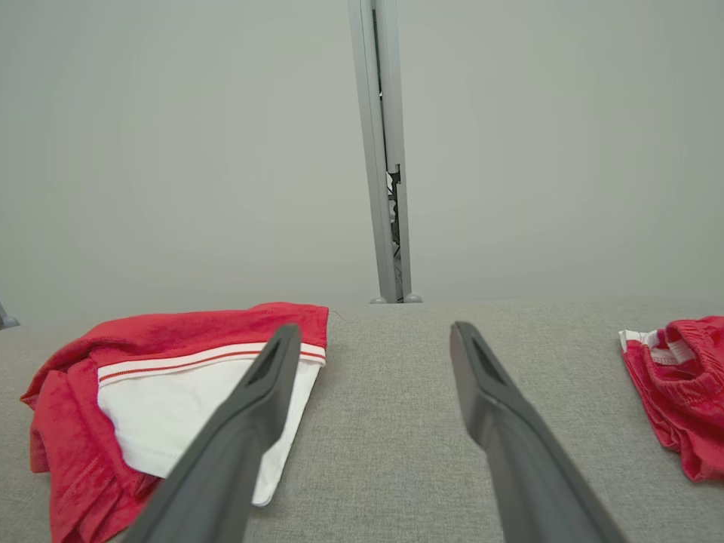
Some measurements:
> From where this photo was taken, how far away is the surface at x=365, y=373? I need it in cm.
32.3 cm
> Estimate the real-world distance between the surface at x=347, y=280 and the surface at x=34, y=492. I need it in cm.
57.1 cm
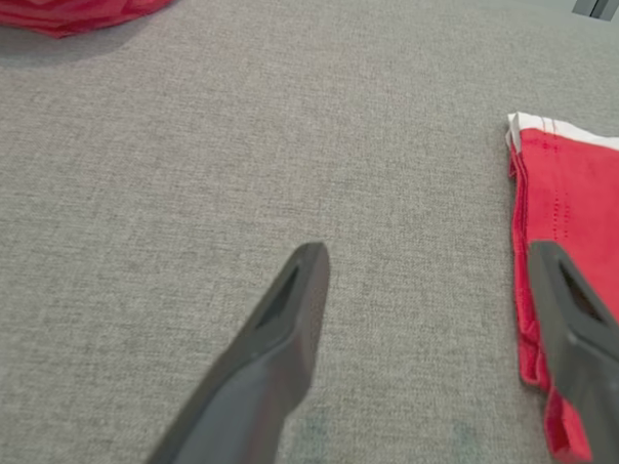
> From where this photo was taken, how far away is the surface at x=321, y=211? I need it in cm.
20.4 cm
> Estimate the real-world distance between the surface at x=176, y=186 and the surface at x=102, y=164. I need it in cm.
3.0 cm
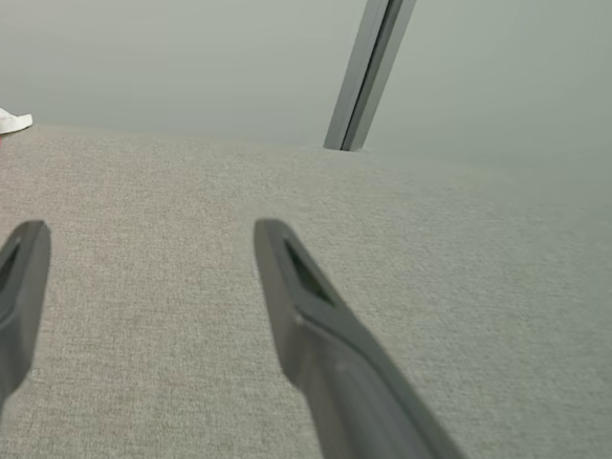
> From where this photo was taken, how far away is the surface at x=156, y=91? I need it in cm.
70.0 cm
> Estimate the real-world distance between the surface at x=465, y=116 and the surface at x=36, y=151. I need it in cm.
66.5 cm
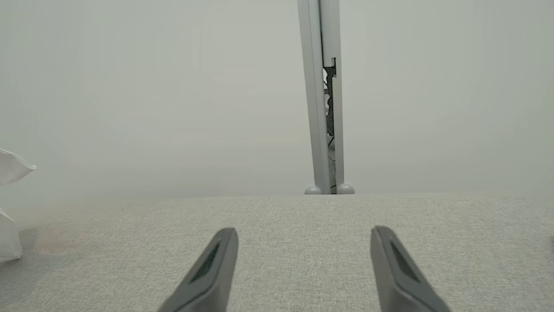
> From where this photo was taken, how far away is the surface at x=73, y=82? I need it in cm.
73.8 cm
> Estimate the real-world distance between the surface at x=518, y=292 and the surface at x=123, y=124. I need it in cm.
75.7 cm
